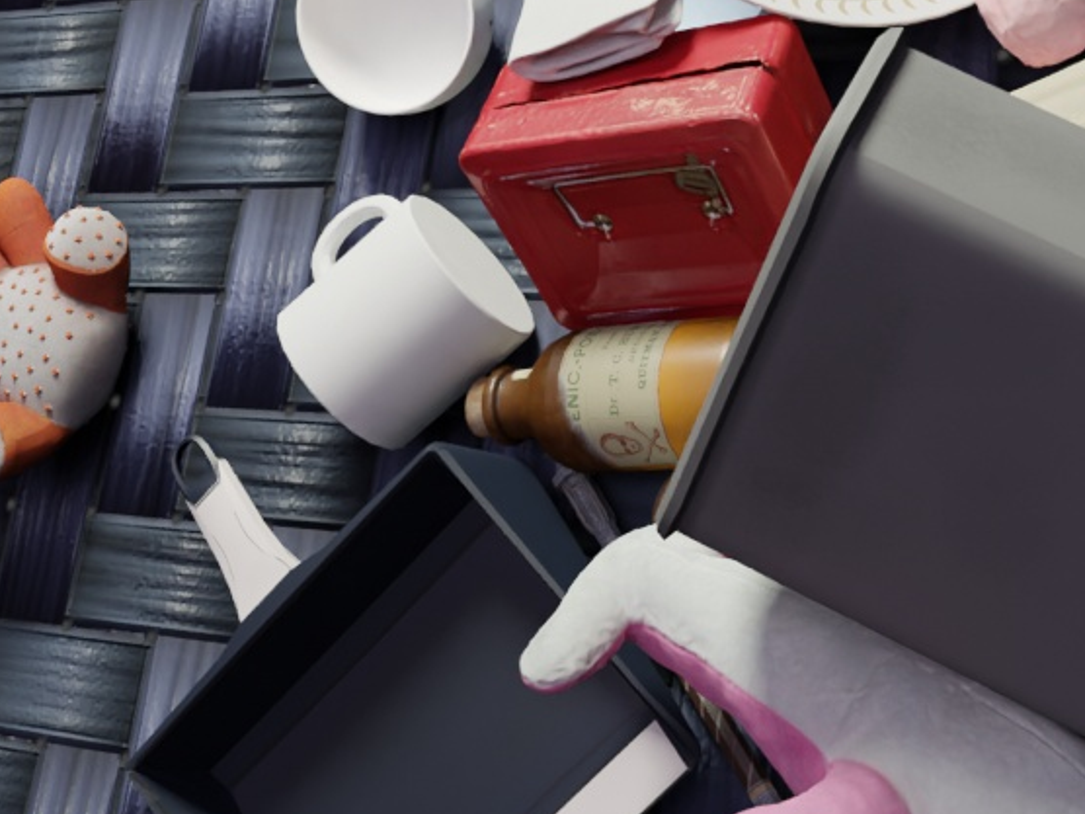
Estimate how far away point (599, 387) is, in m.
0.800
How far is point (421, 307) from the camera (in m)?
0.855
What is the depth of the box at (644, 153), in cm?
81.8
